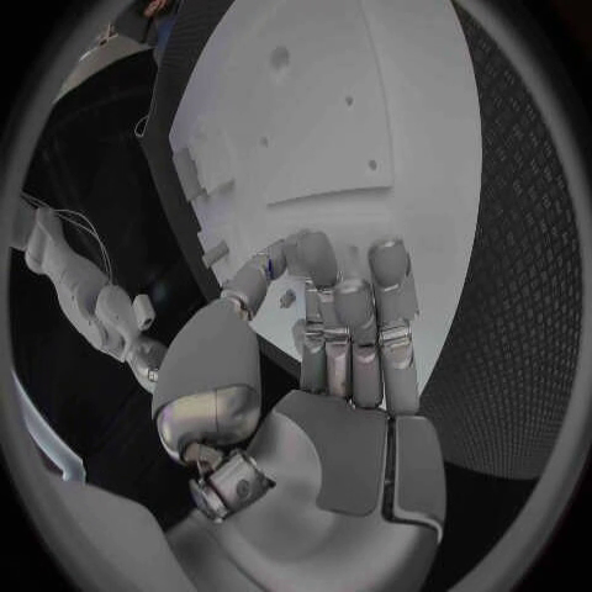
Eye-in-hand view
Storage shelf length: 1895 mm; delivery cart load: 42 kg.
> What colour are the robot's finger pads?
Grey.
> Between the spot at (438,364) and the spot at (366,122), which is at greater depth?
the spot at (438,364)
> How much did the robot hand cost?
Can't tell from the photo.
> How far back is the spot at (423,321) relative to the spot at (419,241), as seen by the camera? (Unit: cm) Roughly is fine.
2 cm
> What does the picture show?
A fisheye view of a grey robotic hand with jointed fingers reaching over a pale surface, with dark areas around it.
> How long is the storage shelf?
The storage shelf is 1895 mm long.
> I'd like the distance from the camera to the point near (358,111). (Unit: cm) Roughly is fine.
7 cm
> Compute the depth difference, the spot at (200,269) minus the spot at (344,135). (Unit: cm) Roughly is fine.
38 cm
